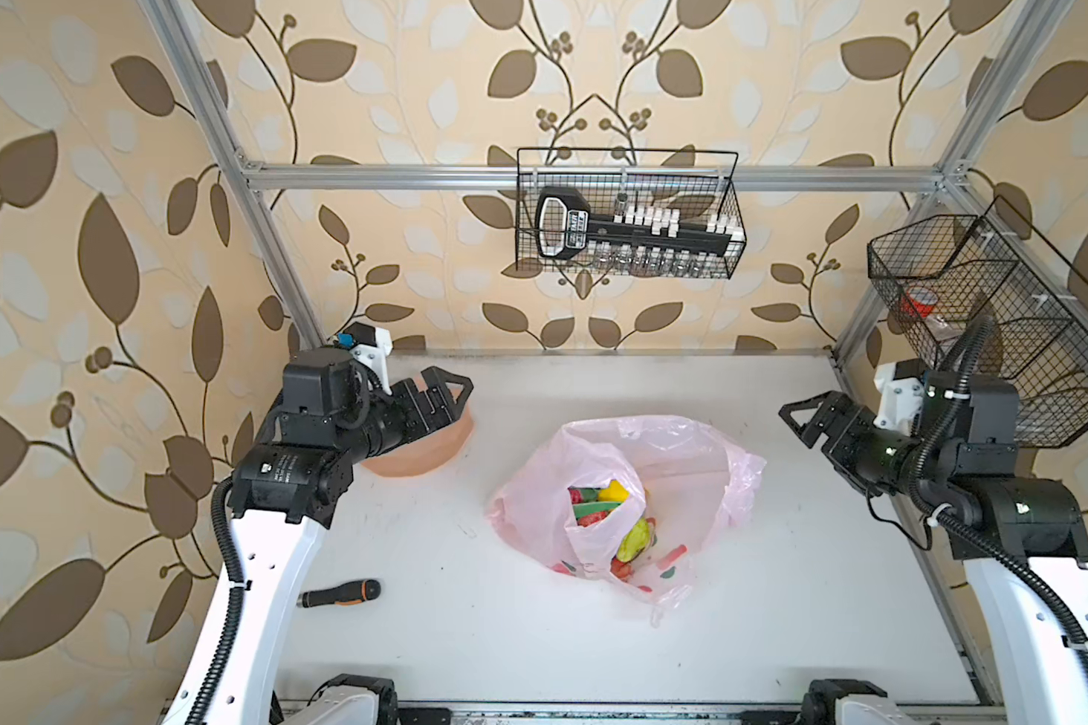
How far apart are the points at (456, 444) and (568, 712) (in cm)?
47.9
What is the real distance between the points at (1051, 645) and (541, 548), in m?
0.531
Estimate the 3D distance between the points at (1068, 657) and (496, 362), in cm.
99.9
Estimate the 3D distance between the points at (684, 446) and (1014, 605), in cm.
42.1
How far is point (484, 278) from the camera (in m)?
1.112
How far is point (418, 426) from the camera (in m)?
0.599
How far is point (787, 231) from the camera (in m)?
1.026
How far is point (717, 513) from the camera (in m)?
0.690
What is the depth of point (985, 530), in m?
0.423
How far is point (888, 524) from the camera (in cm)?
55.1
